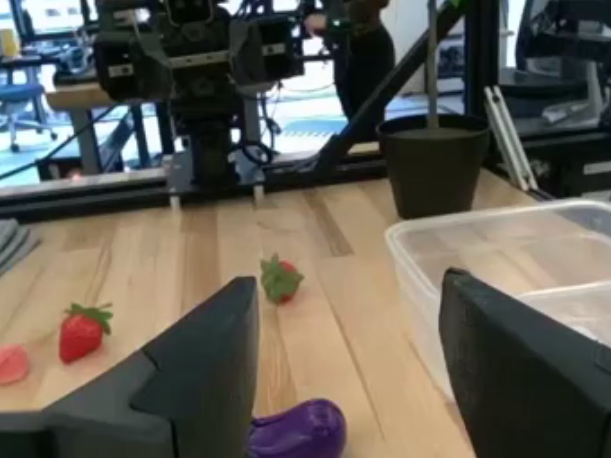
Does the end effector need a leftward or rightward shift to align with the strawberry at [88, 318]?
Left
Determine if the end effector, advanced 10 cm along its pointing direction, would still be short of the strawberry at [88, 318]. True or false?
True
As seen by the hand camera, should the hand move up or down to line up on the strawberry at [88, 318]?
Down
